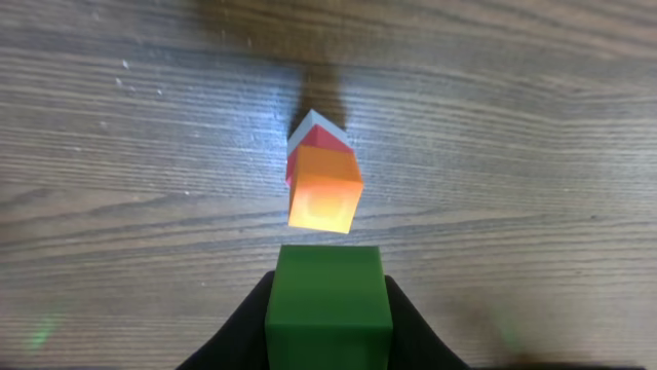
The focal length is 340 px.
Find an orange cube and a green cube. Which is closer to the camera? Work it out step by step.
Orange cube: at (326, 181), depth: about 13.3 cm
Green cube: at (330, 319), depth: about 7.0 cm
Compare the depths: 7.0 < 13.3
Answer: green cube
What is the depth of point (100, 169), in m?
0.203
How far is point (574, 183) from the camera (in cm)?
23.8
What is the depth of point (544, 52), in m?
0.188
